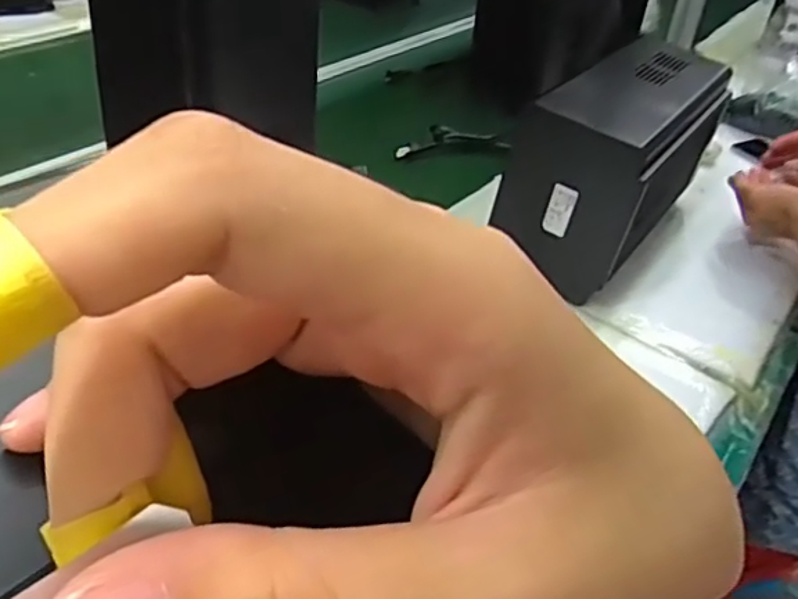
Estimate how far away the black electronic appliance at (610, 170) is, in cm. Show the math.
Opposite edges: (725, 65), (545, 276)
Actual span ~ 32.8 cm
Span in the image = sqrt((725 - 545)**2 + (276 - 65)**2) = 277 px
Focal length ~ 780 px
Distance from the camera = focal length * actual span / span in the image = 780 * 32.8 / 277 = 92.4 cm
